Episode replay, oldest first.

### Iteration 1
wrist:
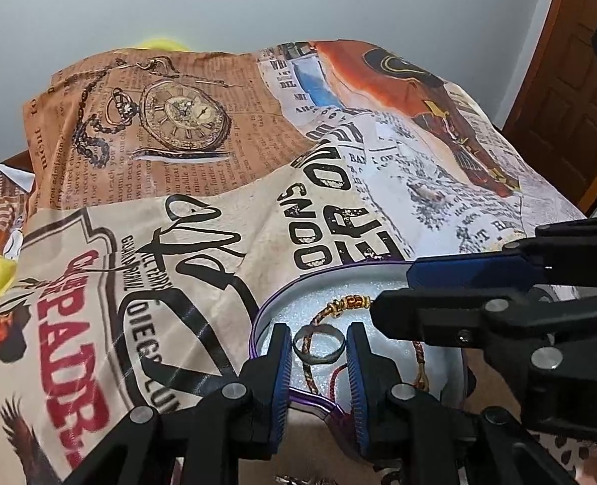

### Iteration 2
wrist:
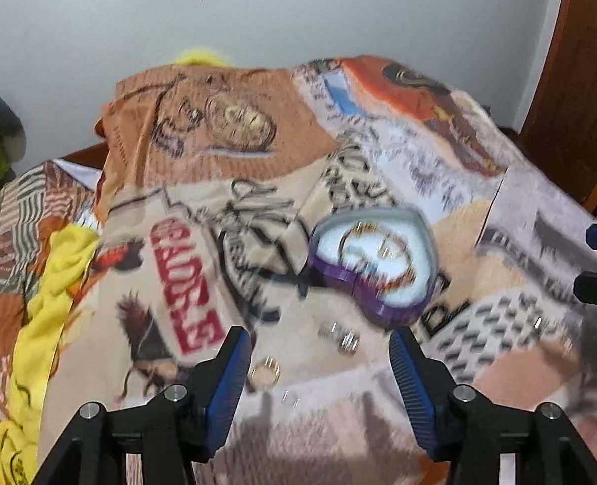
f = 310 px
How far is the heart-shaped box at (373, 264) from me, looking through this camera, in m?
0.226 m
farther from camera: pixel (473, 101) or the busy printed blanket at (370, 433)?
Pixel (473, 101)
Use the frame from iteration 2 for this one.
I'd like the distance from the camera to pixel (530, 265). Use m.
0.210 m
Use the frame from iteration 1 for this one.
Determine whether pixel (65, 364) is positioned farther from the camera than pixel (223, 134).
No
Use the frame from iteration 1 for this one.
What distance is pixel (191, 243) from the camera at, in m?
0.229 m
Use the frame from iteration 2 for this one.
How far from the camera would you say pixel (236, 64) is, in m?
1.145 m
